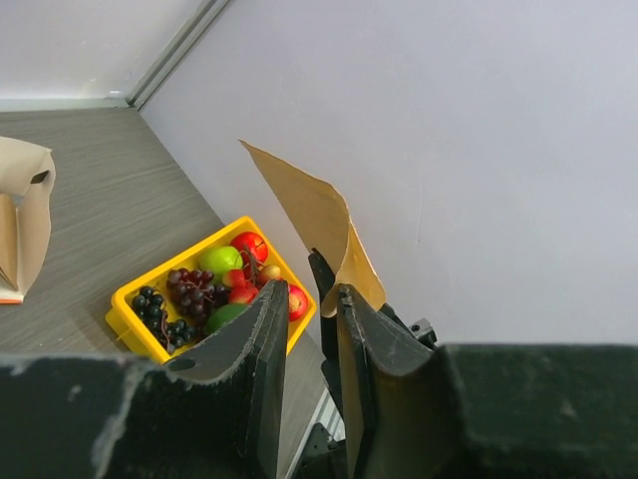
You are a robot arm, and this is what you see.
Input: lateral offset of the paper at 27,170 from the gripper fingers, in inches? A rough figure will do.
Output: left by 13 in
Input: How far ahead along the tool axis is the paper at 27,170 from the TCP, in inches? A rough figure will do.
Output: approximately 10 in
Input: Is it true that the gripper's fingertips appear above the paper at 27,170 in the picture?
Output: no
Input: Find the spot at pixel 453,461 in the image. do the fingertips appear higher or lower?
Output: higher
